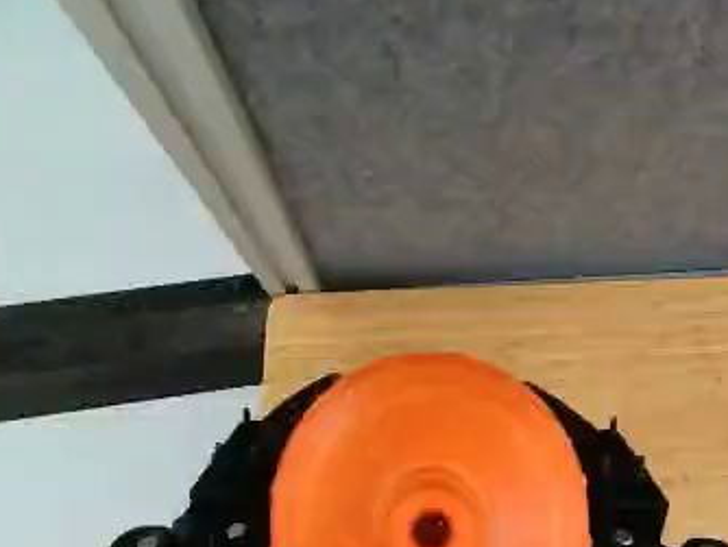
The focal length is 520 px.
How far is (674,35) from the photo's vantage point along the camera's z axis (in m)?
0.24

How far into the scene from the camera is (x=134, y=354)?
1176 mm

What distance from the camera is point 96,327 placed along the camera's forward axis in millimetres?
1212

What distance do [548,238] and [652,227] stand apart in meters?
0.08

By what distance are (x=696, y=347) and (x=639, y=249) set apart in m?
0.10

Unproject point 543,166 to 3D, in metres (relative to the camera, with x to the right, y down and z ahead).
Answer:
(0.115, -0.069, 0.328)

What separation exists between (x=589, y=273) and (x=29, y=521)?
115.1 centimetres

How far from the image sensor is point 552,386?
409mm

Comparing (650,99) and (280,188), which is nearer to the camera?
(650,99)

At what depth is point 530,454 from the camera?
0.10 metres

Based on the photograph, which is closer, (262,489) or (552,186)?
(262,489)

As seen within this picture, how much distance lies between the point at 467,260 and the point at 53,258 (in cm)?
117.1

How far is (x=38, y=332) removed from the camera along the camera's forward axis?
48.14 inches

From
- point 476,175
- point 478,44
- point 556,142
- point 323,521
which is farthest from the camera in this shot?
point 476,175

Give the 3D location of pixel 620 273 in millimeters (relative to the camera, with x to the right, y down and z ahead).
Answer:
(240, -1, 467)

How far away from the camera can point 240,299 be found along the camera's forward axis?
119.6 centimetres

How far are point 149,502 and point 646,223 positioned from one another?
1040mm

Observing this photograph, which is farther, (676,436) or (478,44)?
(676,436)

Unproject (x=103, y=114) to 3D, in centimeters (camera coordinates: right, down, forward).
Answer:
(-66.0, -40.4, 145.4)

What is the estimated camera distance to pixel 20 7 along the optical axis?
163.9cm

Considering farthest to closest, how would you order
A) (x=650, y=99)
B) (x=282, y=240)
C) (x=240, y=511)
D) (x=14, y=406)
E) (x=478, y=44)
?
(x=14, y=406) → (x=282, y=240) → (x=650, y=99) → (x=478, y=44) → (x=240, y=511)

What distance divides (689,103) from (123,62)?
0.28m

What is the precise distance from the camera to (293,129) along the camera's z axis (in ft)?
0.98
